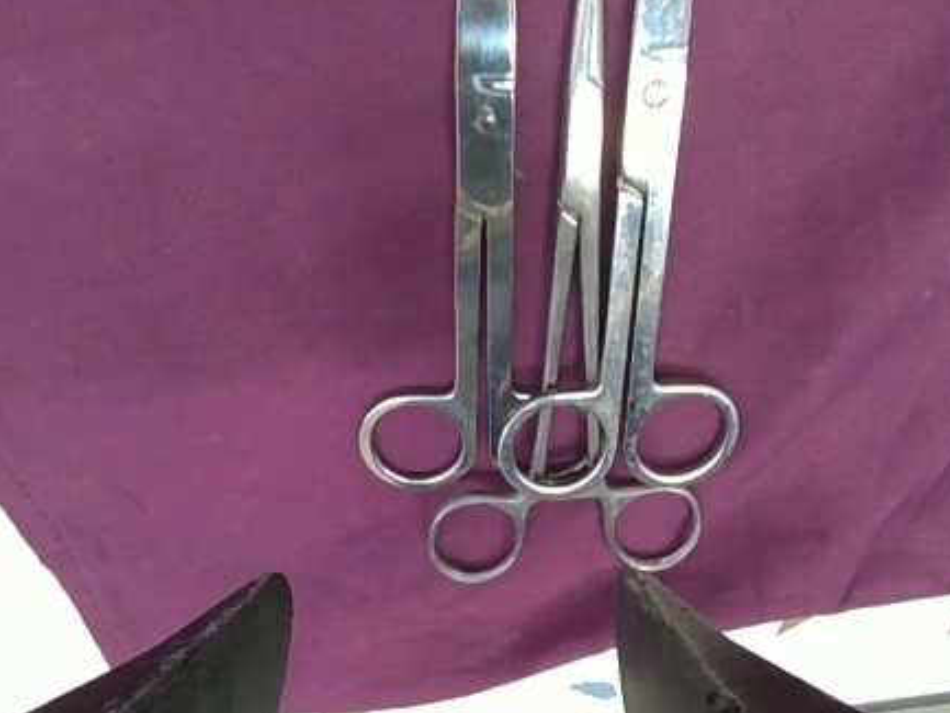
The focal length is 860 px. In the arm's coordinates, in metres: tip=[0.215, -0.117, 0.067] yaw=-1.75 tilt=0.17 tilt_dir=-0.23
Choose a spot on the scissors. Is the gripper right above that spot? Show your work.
Scissors: pixel (483, 75)
Spot straight below the gripper: (460, 405)
Offset right in the image ≈ 0.005 m
Offset up in the image ≈ 0.069 m
Image right, in the arm's axes = (cos(yaw), sin(yaw)) = (cos(-1.75), sin(-1.75)) = (-0.178, -0.984)
Image up, in the arm's axes = (-sin(yaw), cos(yaw)) = (0.984, -0.178)
Move = offset right × image right + offset up × image up = 0.005 × (-0.178, -0.984) + 0.069 × (0.984, -0.178) = (0.067, -0.017) m
New position = tip + move = (0.215, -0.117) + (0.067, -0.017) = (0.282, -0.134) m
Length of the move = √(0.067² + (-0.017)²) = 0.069 m
Lined up (within 0.02 m)? 0.069 ≥ 0.02, so no
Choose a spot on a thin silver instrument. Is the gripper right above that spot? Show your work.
Thin silver instrument: pixel (621, 321)
Spot straight below the gripper: (460, 405)
Offset right in the image ≈ 0.034 m
Offset up in the image ≈ 0.022 m
Image right, in the arm's axes = (cos(yaw), sin(yaw)) = (cos(-1.75), sin(-1.75)) = (-0.178, -0.984)
Image up, in the arm's axes = (-sin(yaw), cos(yaw)) = (0.984, -0.178)
Move = offset right × image right + offset up × image up = 0.034 × (-0.178, -0.984) + 0.022 × (0.984, -0.178) = (0.016, -0.037) m
New position = tip + move = (0.215, -0.117) + (0.016, -0.037) = (0.231, -0.154) m
Length of the move = √(0.016² + (-0.037)²) = 0.040 m
Lined up (within 0.02 m)? 0.040 ≥ 0.02, so no
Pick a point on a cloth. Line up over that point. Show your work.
Cloth: pixel (119, 159)
Spot straight below the gripper: (460, 405)
Offset right in the image ≈ -0.061 m
Offset up in the image ≈ 0.054 m
Image right, in the arm's axes = (cos(yaw), sin(yaw)) = (cos(-1.75), sin(-1.75)) = (-0.178, -0.984)
Image up, in the arm's axes = (-sin(yaw), cos(yaw)) = (0.984, -0.178)
Move = offset right × image right + offset up × image up = -0.061 × (-0.178, -0.984) + 0.054 × (0.984, -0.178) = (0.064, 0.050) m
New position = tip + move = (0.215, -0.117) + (0.064, 0.050) = (0.279, -0.067) m
Length of the move = √(0.064² + 0.050²) = 0.081 m
Lined up already (within 0.02 m)? 0.081 ≥ 0.02, so no
